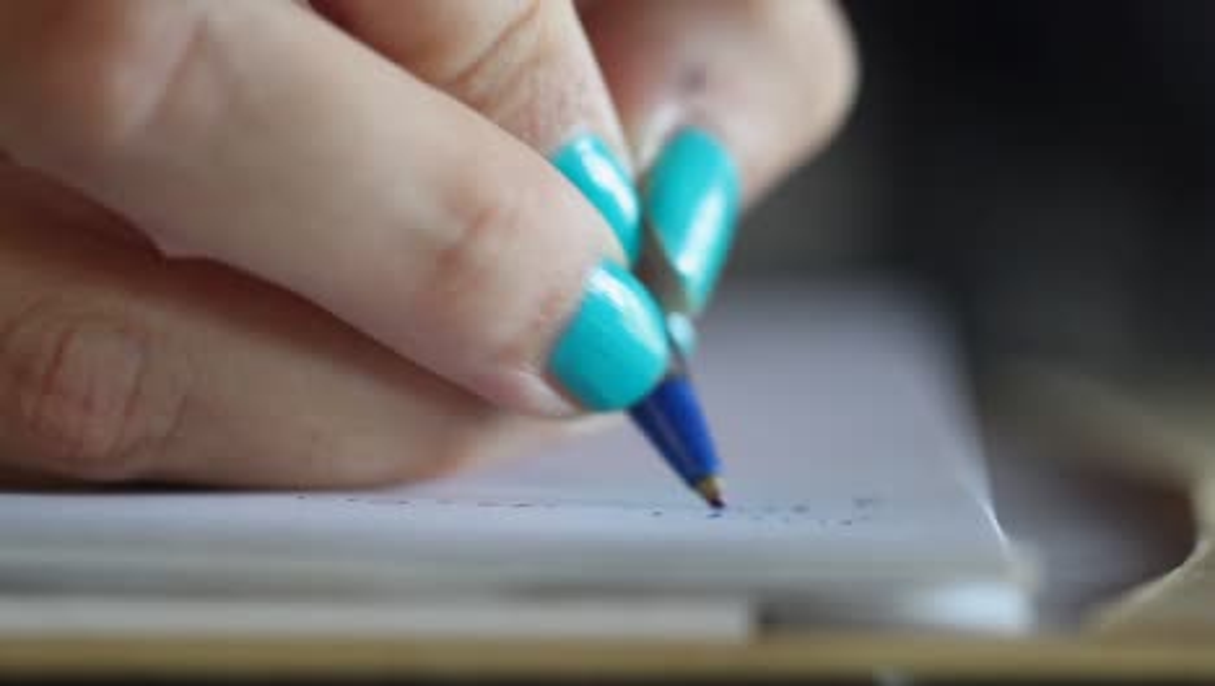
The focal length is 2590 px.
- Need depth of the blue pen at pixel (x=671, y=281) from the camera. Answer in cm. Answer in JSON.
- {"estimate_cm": 16.5}
